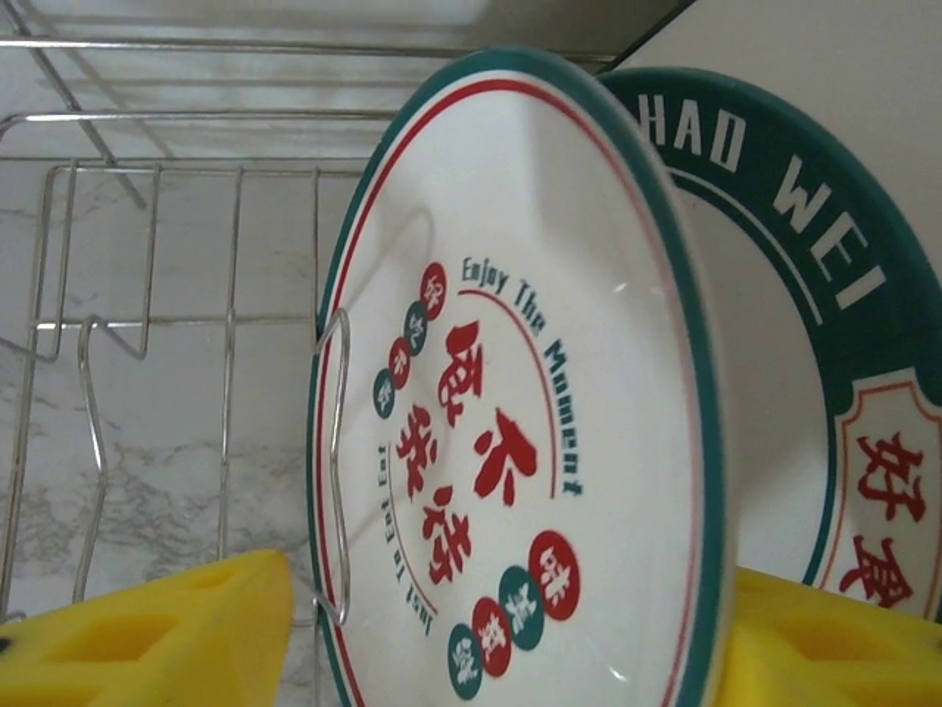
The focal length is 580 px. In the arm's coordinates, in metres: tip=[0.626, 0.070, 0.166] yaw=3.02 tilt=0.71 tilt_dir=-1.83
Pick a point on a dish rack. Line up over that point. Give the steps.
Dish rack: at (56, 324)
Spot straight below the gripper: (448, 559)
Error right in the image ≈ -0.153 m
Error up in the image ≈ 0.084 m
Image right, in the arm's axes = (cos(yaw), sin(yaw)) = (cos(3.02), sin(3.02)) = (-0.993, 0.121)
Image up, in the arm's axes = (-sin(yaw), cos(yaw)) = (-0.121, -0.993)
Move = error right · image right + error up · image up = -0.153 · (-0.993, 0.121) + 0.084 · (-0.121, -0.993) = (0.142, -0.102) m
Target = tip + move = (0.626, 0.070) + (0.142, -0.102) = (0.768, -0.032) m
Distance to move = √(0.142² + (-0.102)²) = 0.175 m
Already lined up (within 0.02 m)? 0.175 ≥ 0.02, so no
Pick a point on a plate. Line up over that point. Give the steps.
Plate: at (527, 383)
Spot straight below the gripper: (448, 559)
Error right in the image ≈ 0.014 m
Error up in the image ≈ 0.039 m
Image right, in the arm's axes = (cos(yaw), sin(yaw)) = (cos(3.02), sin(3.02)) = (-0.993, 0.121)
Image up, in the arm's axes = (-sin(yaw), cos(yaw)) = (-0.121, -0.993)
Move = error right · image right + error up · image up = 0.014 · (-0.993, 0.121) + 0.039 · (-0.121, -0.993) = (-0.019, -0.037) m
Target = tip + move = (0.626, 0.070) + (-0.019, -0.037) = (0.607, 0.033) m
Distance to move = √((-0.019)² + (-0.037)²) = 0.042 m
Already lined up (within 0.02 m)? 0.042 ≥ 0.02, so no
